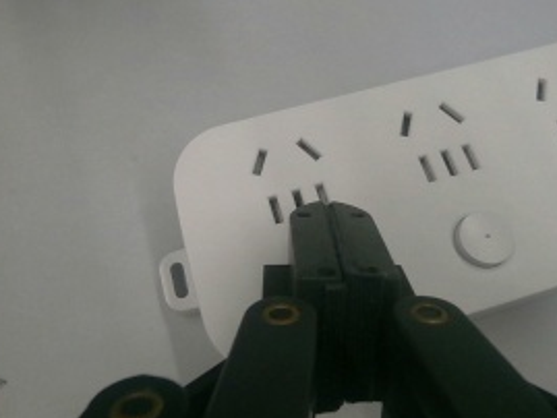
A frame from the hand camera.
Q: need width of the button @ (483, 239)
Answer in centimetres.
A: 1.5 cm
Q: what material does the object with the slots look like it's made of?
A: Smooth, hard plastic
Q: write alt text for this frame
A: Black robot gripper over a white power strip on a grey surface.
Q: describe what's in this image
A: A dark two-fingered gripper is closed in front of a white power strip with slotted outlets and a round knob or button, on a plain grey surface.
